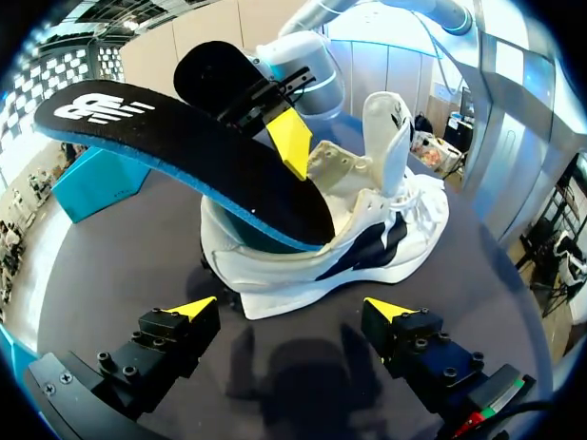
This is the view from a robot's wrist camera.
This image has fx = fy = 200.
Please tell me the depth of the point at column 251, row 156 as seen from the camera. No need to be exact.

about 10 cm

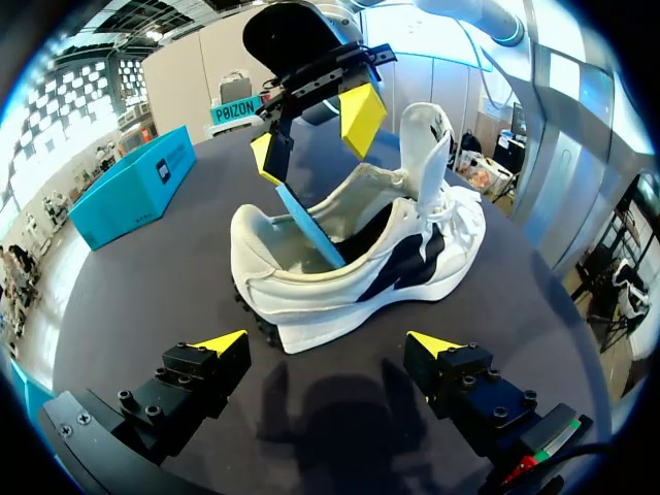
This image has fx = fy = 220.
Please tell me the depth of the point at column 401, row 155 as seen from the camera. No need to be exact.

about 17 cm

